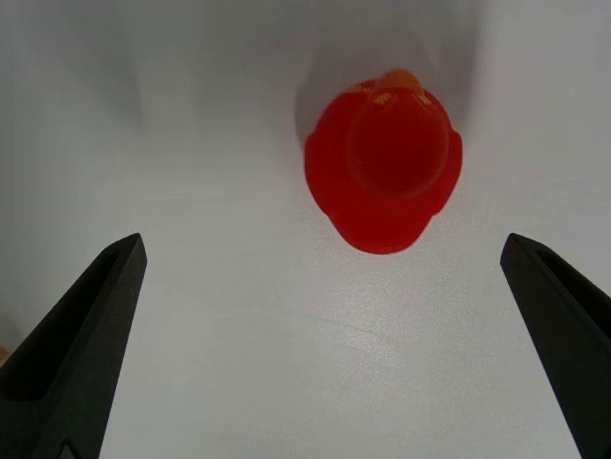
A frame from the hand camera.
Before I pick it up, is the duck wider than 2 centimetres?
yes
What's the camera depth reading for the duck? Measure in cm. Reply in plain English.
11.8 centimetres.
